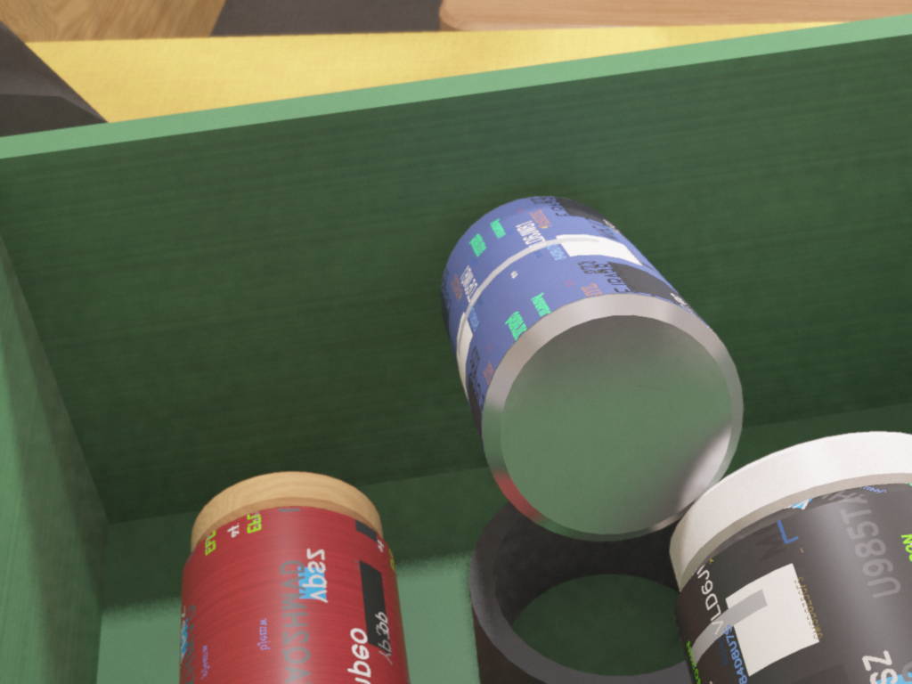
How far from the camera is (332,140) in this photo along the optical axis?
0.42 metres

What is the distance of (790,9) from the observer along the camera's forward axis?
1211mm

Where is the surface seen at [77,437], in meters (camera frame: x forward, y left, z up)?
(0.483, 0.137, -0.035)

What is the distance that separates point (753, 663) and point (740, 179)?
196 millimetres

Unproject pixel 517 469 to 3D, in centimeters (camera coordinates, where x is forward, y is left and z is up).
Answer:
(32.9, -1.5, -3.1)

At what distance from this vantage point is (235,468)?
504 millimetres

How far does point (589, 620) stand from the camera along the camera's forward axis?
1.523 ft

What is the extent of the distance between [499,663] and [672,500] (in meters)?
0.10

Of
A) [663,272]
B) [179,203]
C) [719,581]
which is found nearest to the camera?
[719,581]

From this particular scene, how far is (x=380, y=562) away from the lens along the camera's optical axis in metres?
0.42

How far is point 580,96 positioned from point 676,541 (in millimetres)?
150

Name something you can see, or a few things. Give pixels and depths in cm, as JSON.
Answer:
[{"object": "jar", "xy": [290, 588], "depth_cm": 39.6}]

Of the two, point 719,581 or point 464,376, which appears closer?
point 719,581

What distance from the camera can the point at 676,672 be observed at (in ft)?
1.28

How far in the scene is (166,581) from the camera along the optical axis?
0.49m

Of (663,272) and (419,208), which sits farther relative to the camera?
(663,272)

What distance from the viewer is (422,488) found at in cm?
51.6

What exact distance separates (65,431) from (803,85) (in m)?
0.28
